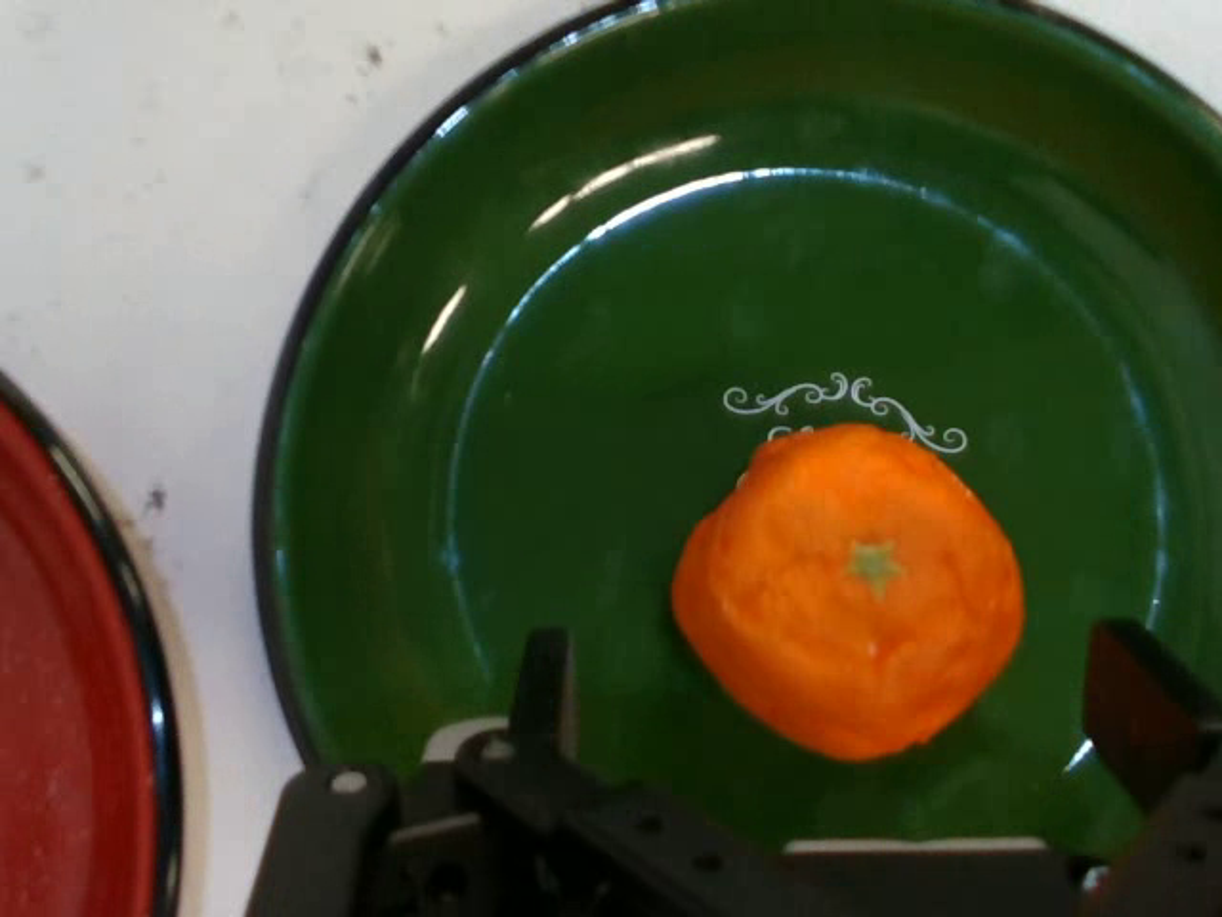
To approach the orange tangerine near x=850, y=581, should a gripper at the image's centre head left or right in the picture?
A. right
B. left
A. right
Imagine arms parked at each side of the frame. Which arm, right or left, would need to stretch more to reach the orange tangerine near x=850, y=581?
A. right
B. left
B. left
